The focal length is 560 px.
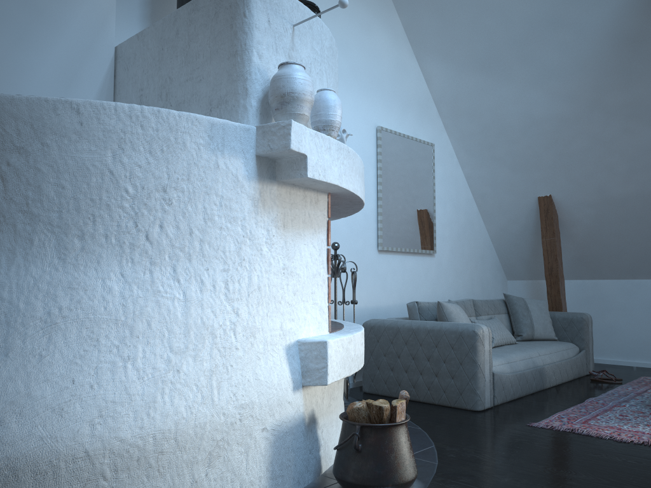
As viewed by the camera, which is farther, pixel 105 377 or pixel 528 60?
pixel 528 60

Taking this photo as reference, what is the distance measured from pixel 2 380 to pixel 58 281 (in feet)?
1.24

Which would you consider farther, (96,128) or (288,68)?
(288,68)

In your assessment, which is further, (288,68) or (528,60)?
(528,60)

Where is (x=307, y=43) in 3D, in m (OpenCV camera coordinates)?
(-0.09, -1.01, 2.83)

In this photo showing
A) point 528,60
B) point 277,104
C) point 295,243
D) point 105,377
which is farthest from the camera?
point 528,60

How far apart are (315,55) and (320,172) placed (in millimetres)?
742

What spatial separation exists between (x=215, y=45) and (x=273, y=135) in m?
0.59

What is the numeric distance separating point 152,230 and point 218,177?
1.15 ft

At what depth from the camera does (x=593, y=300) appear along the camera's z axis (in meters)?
6.51

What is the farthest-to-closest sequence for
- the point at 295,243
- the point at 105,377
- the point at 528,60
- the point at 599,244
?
the point at 599,244 > the point at 528,60 > the point at 295,243 > the point at 105,377

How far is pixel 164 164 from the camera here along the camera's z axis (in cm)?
219

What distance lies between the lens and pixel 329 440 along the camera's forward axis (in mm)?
2817

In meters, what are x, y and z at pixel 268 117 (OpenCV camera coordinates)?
(-0.26, -0.58, 2.56)

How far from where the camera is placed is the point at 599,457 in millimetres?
2933

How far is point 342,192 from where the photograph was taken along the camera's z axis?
9.41 ft

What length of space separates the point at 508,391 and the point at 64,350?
134 inches

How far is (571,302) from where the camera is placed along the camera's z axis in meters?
6.68

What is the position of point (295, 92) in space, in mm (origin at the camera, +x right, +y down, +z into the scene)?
(-129, -649, 2415)

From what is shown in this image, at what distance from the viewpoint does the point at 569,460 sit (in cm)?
288

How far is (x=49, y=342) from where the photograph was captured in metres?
1.86

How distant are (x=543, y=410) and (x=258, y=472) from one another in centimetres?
257

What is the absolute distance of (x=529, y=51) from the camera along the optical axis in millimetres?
5278
